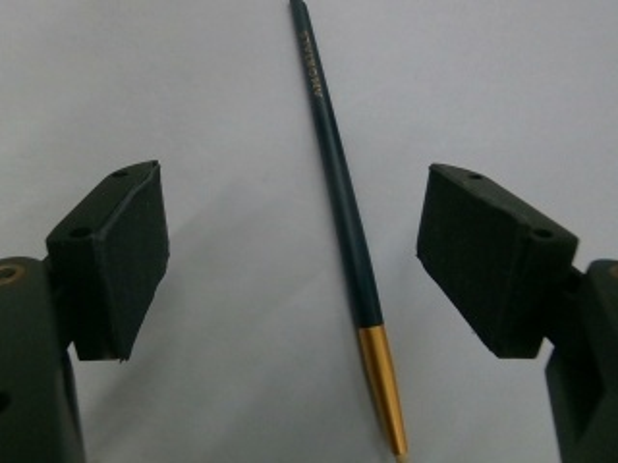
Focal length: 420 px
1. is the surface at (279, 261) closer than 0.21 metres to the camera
Yes
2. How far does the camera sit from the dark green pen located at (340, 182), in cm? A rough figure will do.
It's about 13 centimetres away.
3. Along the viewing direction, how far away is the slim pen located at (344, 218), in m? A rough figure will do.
Approximately 0.13 metres.
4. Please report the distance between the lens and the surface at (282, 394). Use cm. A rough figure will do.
Roughly 12 centimetres from the viewpoint.
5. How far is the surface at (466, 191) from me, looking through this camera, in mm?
The depth is 96 millimetres.
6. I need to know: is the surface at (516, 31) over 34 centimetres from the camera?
No
